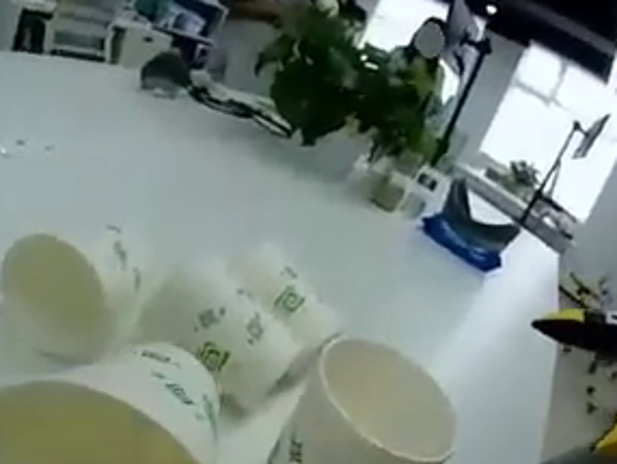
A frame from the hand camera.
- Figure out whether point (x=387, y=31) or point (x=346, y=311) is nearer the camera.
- Point (x=346, y=311)
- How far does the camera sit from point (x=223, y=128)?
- Approximately 90 centimetres
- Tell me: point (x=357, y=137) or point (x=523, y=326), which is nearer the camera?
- Point (x=523, y=326)
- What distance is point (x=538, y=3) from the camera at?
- Approximately 426 centimetres
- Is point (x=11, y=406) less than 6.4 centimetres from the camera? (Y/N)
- N
